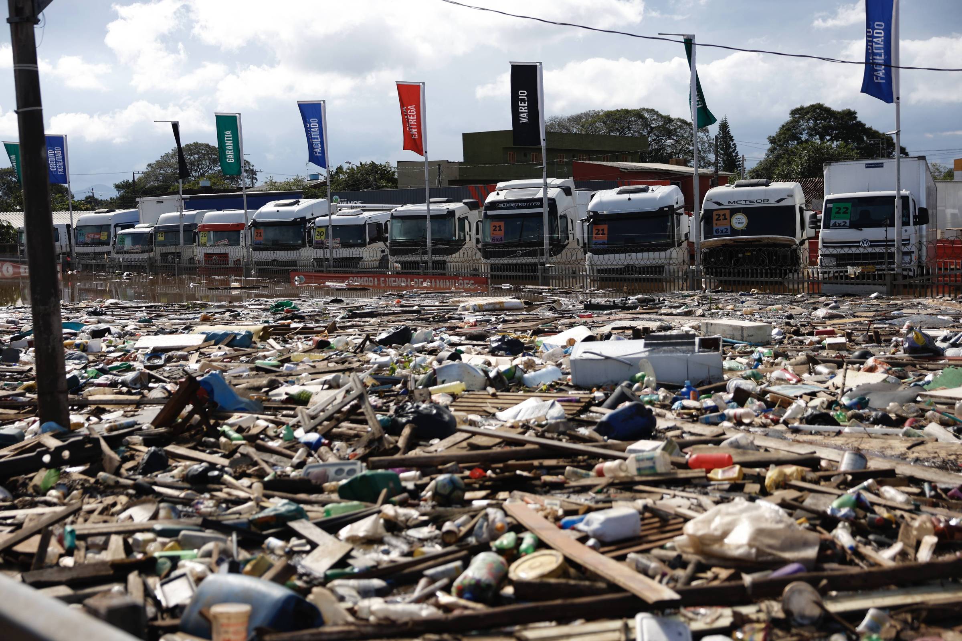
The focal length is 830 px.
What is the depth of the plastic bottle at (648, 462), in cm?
494.9
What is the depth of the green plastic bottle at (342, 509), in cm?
448.8
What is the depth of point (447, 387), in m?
7.84
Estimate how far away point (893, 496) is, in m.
4.55
